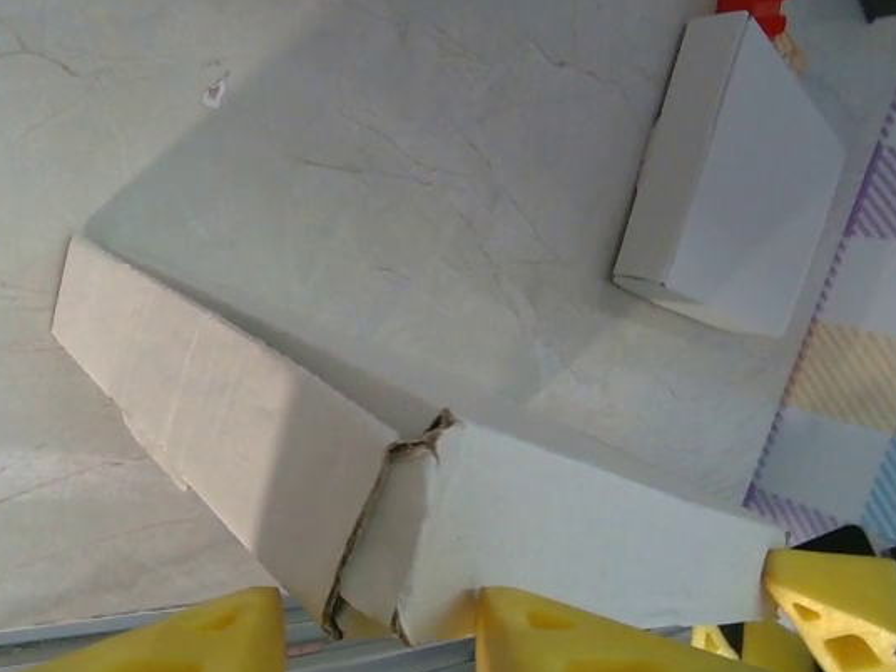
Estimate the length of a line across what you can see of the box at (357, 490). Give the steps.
True span ≈ 14.7 cm
Opposite edges: (108, 394), (694, 621)
Span in the image = √((694 - 108)² + (621 - 394)²) = 628 px
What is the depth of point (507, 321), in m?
0.297
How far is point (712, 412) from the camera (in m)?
0.489
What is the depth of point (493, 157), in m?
0.262
